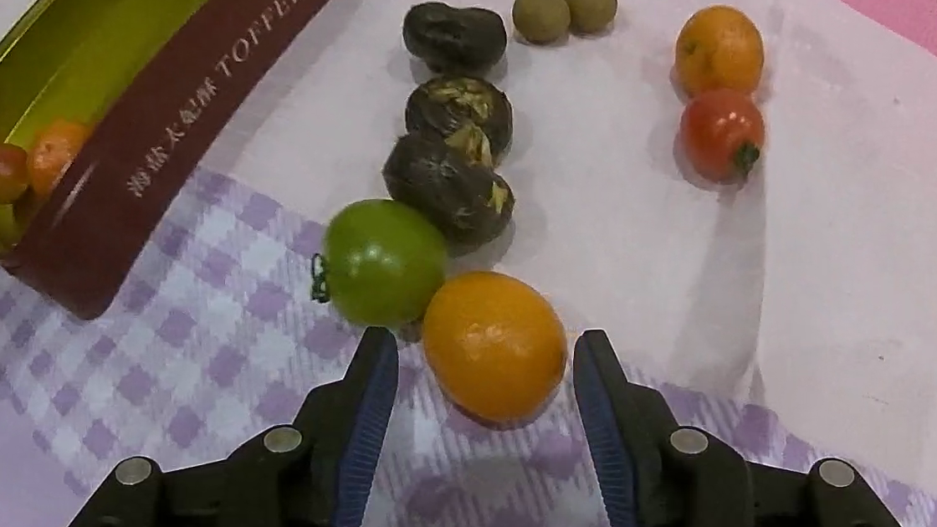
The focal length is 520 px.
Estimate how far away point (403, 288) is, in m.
0.130
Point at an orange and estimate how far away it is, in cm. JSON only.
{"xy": [496, 345], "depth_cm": 10.5}
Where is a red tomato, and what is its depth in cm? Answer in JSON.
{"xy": [719, 123], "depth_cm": 15.6}
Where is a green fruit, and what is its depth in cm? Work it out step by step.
Pixel: (385, 255)
Edges: (345, 318), (412, 210)
Size in pixels = sqrt((412 - 345)^2 + (318 - 210)^2) = 127 px
Actual size ≈ 3.4 cm
Depth = focal length * actual size / size in pixels = 520 * 3.4 / 127 = 13.9 cm
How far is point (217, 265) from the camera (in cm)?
16.7
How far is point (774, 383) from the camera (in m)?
0.128
